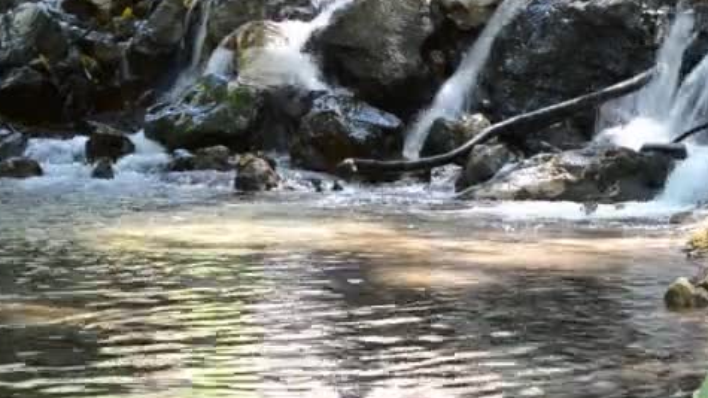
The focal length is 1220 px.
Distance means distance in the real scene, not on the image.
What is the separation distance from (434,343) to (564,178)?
27.3ft

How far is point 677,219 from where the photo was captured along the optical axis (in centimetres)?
1164

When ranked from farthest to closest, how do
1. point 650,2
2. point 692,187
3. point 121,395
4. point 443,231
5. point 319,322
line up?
1. point 650,2
2. point 692,187
3. point 443,231
4. point 319,322
5. point 121,395

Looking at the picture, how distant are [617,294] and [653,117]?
10144 mm

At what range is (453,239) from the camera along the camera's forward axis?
10.0 meters

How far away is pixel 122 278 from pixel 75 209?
531 centimetres

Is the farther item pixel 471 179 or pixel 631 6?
pixel 631 6

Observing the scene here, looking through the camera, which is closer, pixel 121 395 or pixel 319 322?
pixel 121 395

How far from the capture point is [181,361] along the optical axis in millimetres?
5234

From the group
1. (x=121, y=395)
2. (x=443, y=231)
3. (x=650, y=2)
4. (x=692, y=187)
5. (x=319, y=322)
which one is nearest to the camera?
(x=121, y=395)

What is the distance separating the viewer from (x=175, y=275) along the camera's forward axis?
309 inches

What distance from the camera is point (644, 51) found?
17804mm

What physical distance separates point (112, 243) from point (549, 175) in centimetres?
589

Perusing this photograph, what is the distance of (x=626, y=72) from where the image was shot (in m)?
17.9

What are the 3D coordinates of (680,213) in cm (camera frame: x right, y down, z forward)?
(322, 15, 1202)

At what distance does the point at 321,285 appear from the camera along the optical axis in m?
7.43

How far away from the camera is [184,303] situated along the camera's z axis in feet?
22.1

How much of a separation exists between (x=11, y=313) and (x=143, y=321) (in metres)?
0.75

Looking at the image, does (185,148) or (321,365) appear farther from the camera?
(185,148)

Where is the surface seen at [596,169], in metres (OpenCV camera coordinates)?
(2.73, -0.34, 13.74)

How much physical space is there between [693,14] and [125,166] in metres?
8.59

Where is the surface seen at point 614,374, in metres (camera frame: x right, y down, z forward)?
(1.08, 0.73, 5.02)

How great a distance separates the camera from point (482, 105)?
1916 cm
